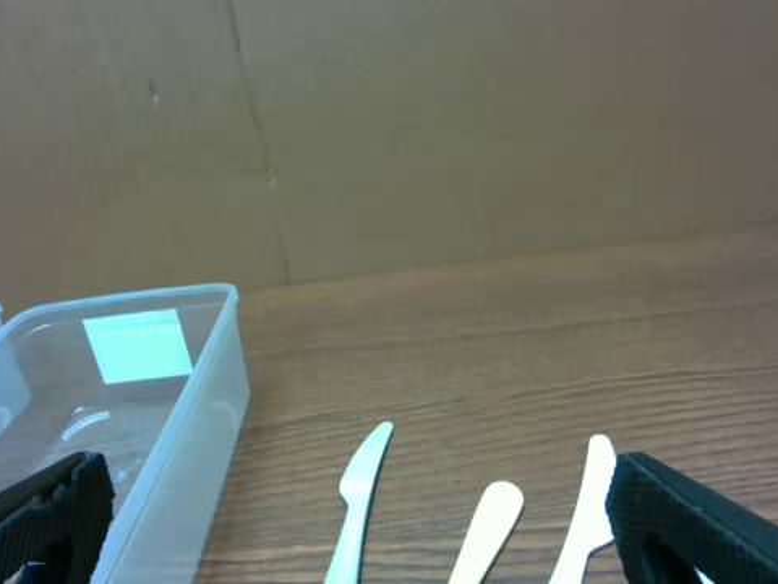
The lateral move that lines the hand up with the white plastic utensil at x=498, y=510 is 3.3 inches to the right.
The side-to-side move that centers the gripper on the knife at x=362, y=471 is 0.2 inches to the right.
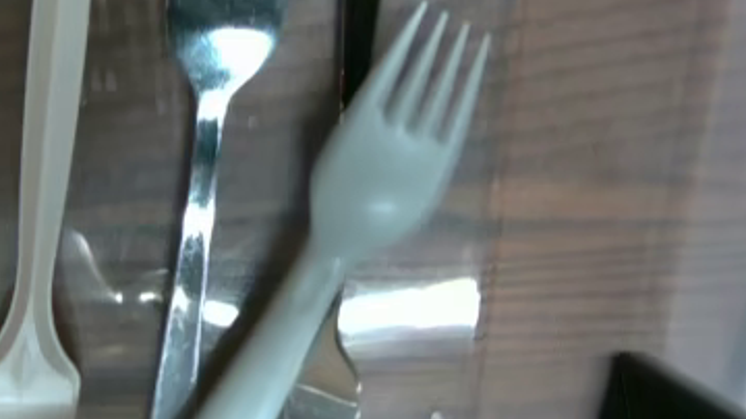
The lateral move that lines the hand up with the white plastic utensil at x=27, y=380 is 2.6 inches to the left.
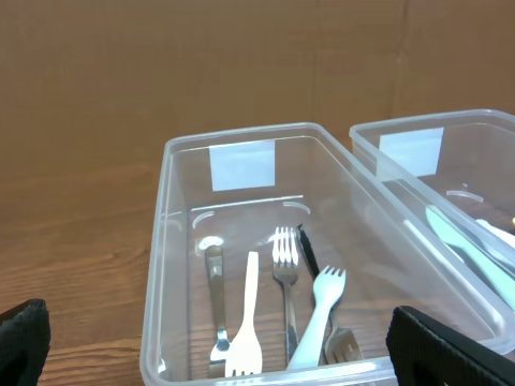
The lateral move that lines the hand up with the light blue knife at x=514, y=294 is 9.5 inches to the right.
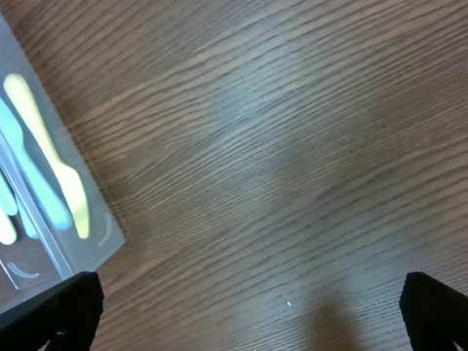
The lateral move that lines the hand up with the light blue knife at x=56, y=209 is 7.8 inches to the left.
